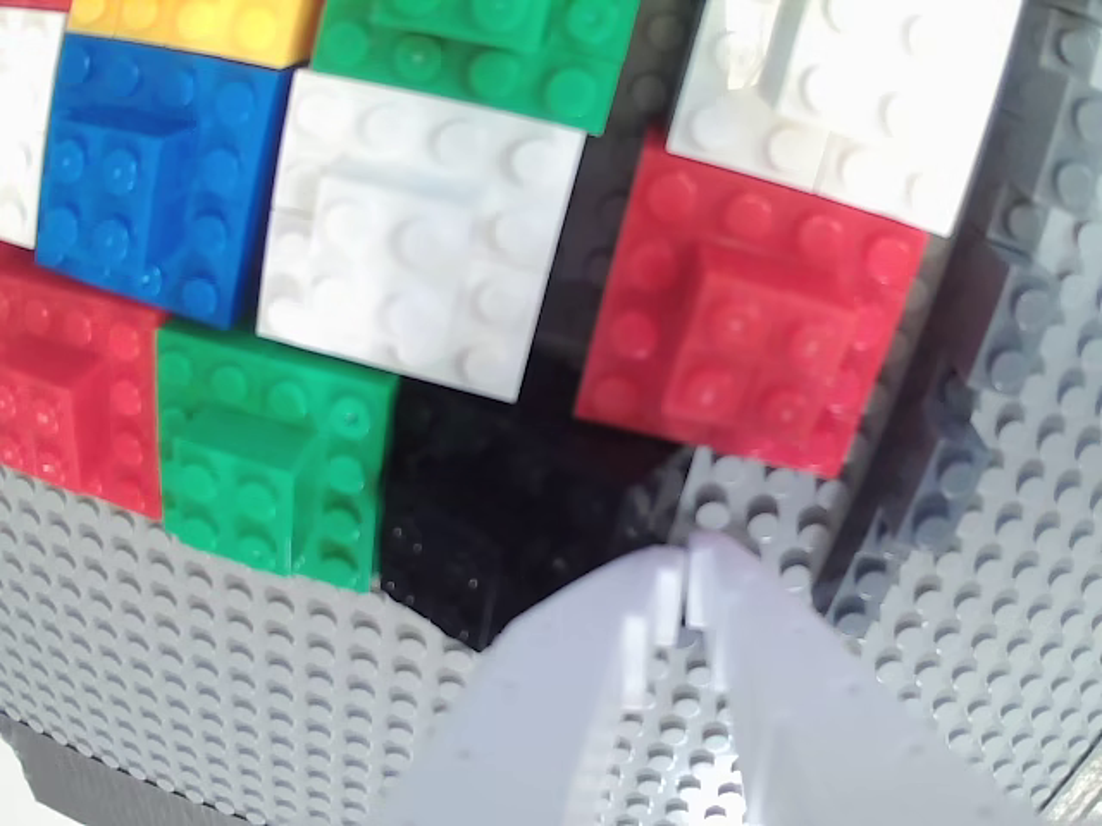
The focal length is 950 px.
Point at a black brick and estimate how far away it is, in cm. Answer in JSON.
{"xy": [501, 518], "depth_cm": 11.1}
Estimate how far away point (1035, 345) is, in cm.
10.1
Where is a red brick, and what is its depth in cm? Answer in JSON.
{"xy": [749, 329], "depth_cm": 9.0}
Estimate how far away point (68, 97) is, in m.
0.09
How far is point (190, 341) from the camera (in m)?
0.10
